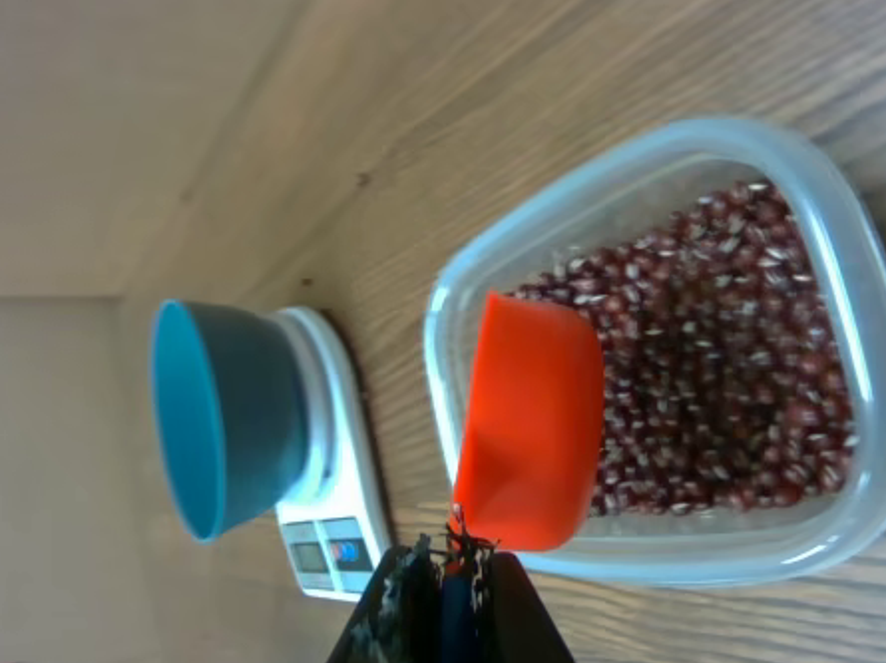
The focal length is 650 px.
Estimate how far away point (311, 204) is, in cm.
48.8
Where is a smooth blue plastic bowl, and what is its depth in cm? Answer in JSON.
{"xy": [223, 363], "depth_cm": 38.7}
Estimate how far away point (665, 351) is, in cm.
20.4
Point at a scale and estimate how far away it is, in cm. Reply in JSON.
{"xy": [333, 526], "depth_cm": 45.8}
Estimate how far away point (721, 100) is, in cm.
22.6
